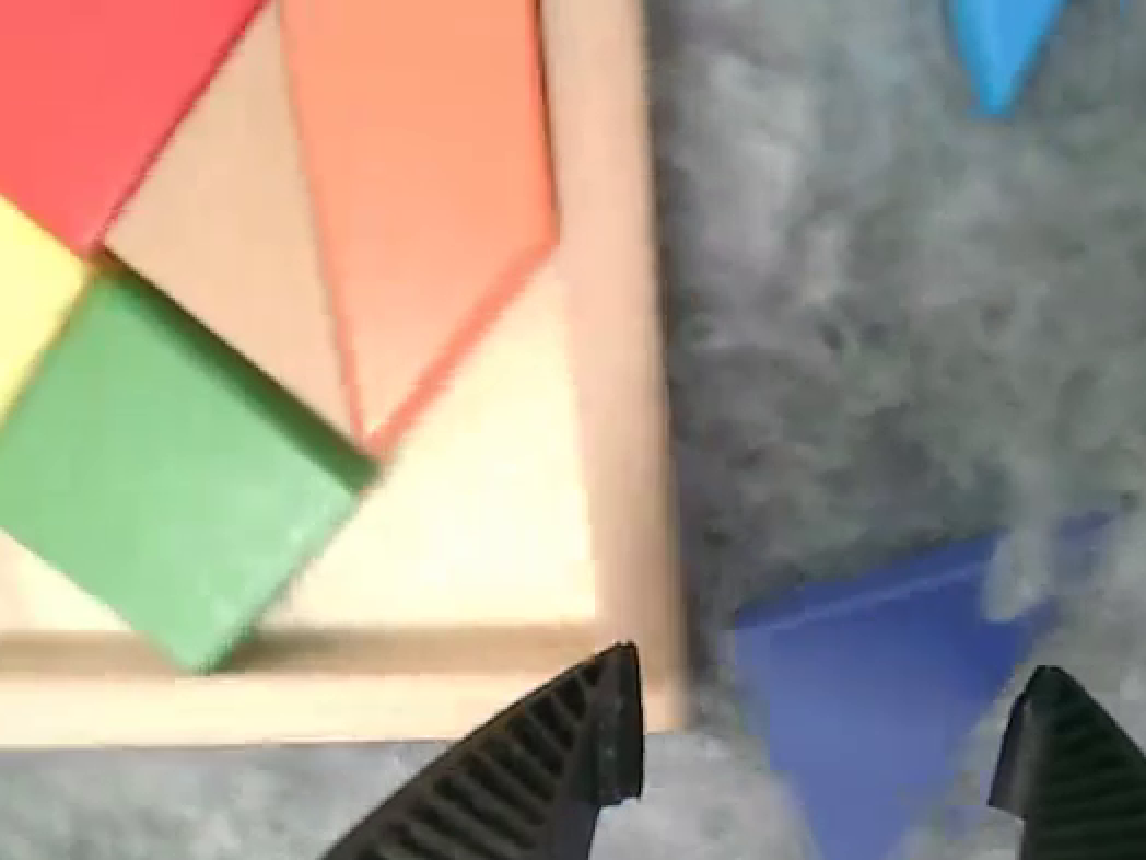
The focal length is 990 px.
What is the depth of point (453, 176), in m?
0.107
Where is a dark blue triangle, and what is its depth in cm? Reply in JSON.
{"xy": [886, 690], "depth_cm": 12.7}
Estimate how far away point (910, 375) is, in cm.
12.1
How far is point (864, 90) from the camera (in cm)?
11.0
